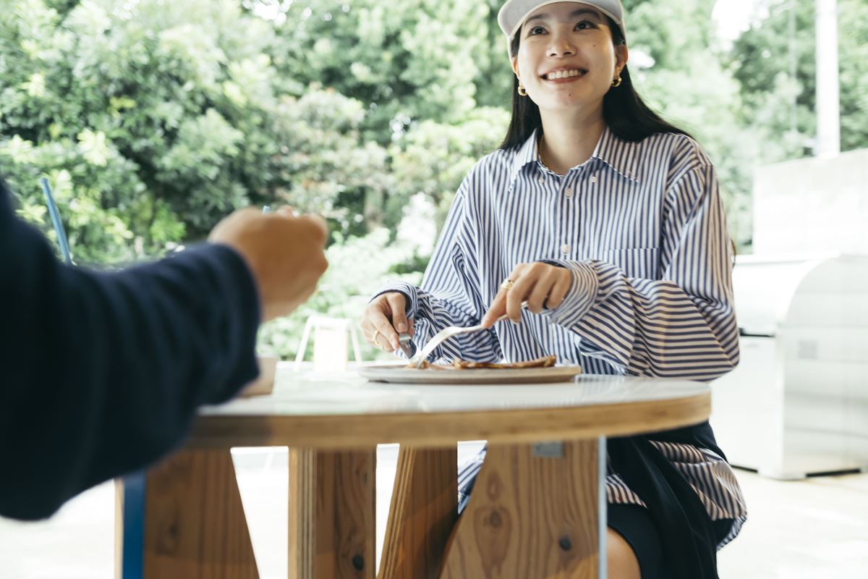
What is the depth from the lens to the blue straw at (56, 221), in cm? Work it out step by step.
Edges: (44, 177), (70, 264)
True size across the view ~ 8.8 cm
Apparent size = sqrt((70 - 44)**2 + (264 - 177)**2) = 91 px
Focal length ~ 890 px
Depth = focal length * true size / apparent size = 890 * 8.8 / 91 = 86.1 cm
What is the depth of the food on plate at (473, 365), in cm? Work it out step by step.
Edges: (407, 365), (556, 361)
True size across the view ~ 17.3 cm
Apparent size = sqrt((556 - 407)**2 + (365 - 361)**2) = 149 px
Depth = focal length * true size / apparent size = 890 * 17.3 / 149 = 103.3 cm
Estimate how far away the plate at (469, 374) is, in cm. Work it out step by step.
Edges: (361, 374), (579, 374)
True size across the view ~ 23.9 cm
Apparent size = 579 - 361 = 218 px
Depth = focal length * true size / apparent size = 890 * 23.9 / 218 = 97.6 cm
